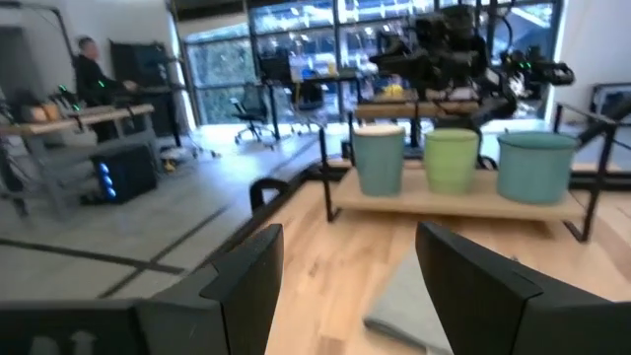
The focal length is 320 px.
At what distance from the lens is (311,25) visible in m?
4.475

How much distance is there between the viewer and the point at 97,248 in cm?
231.8

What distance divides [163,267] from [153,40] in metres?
3.860

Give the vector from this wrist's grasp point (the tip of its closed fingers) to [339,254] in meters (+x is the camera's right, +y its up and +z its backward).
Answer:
(0.022, -0.097, -0.392)

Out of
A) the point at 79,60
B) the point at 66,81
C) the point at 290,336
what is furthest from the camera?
the point at 66,81

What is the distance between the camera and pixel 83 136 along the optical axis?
10.925ft

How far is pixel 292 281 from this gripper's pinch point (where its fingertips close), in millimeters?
365

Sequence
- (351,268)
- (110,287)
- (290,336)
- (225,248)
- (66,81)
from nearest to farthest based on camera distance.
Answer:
(290,336) < (351,268) < (225,248) < (110,287) < (66,81)

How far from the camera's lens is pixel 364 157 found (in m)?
0.569

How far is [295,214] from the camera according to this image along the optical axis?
2.138 ft

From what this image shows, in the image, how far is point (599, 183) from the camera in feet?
1.431

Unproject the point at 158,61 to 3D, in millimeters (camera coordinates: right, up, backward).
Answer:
(-2103, 1561, -4153)

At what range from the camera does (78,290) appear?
1.868 metres

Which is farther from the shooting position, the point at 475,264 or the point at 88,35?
the point at 88,35

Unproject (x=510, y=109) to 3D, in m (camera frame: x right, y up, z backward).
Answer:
(0.489, 0.181, -0.811)

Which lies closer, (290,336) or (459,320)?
(459,320)

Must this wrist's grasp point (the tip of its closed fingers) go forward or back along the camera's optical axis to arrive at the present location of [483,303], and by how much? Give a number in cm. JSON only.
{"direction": "back", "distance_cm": 4.0}

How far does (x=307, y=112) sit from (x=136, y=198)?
2.474 meters

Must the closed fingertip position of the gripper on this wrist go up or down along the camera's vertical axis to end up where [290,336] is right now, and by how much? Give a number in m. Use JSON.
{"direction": "down", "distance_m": 0.155}

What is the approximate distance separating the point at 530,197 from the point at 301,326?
40.9cm

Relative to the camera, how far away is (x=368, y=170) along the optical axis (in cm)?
57.5

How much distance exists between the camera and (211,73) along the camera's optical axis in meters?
5.132

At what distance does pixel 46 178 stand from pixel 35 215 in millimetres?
485

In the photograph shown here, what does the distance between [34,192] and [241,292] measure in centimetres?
405.1

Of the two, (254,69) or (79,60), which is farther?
(254,69)

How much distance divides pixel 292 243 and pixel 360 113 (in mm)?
1606

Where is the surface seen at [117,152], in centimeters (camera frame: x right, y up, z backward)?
(-194.1, 27.5, -306.1)
